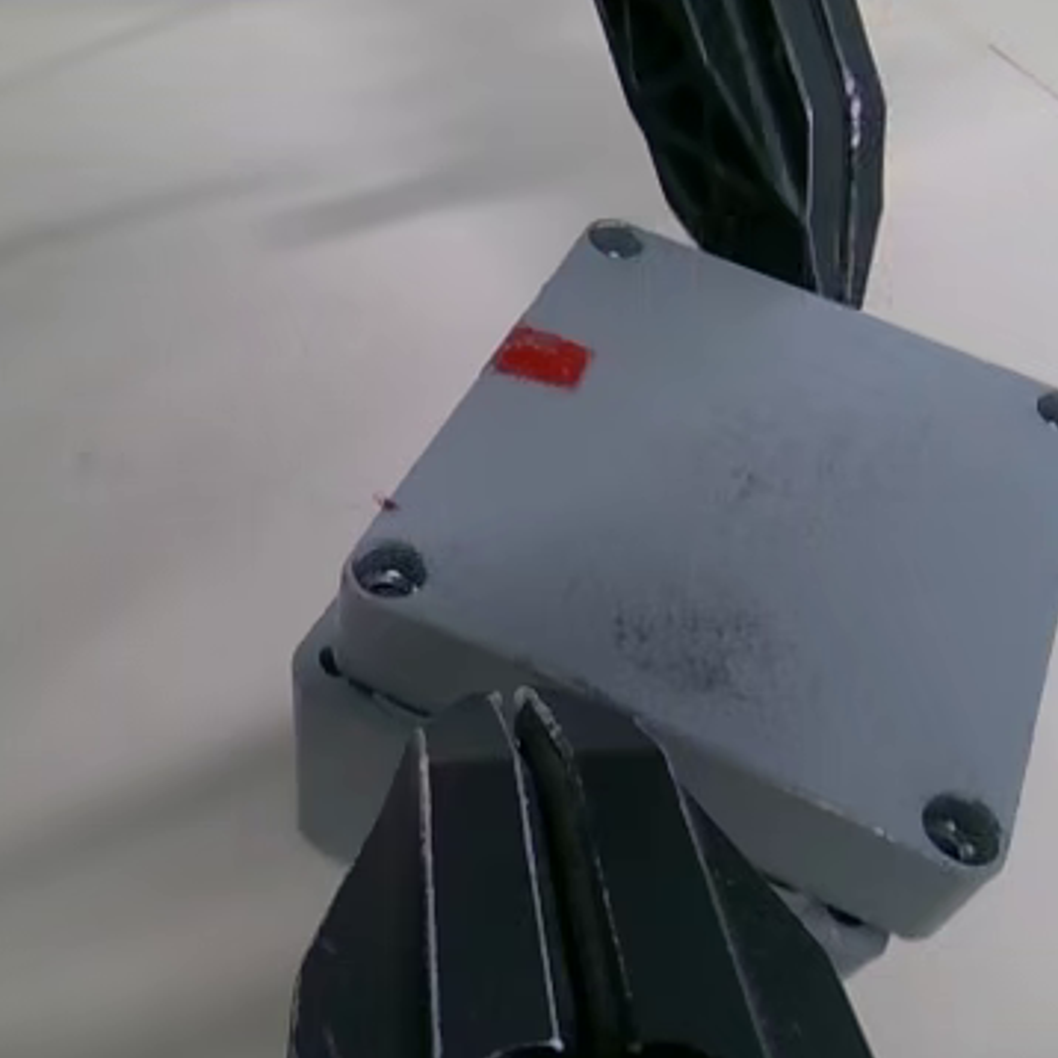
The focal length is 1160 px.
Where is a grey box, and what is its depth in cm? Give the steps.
Location: (356, 737)
Edge pixels: (379, 517), (1046, 663)
Apparent size = sqrt((1046 - 379)**2 + (663 - 517)**2) = 683 px
Actual size ~ 6.5 cm
Distance = focal length * actual size / apparent size = 1160 * 6.5 / 683 = 11.0 cm
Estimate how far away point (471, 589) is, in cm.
10.8
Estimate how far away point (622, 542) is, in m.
0.11
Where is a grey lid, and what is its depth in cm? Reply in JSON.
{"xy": [746, 545], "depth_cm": 11.5}
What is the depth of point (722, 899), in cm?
7.1
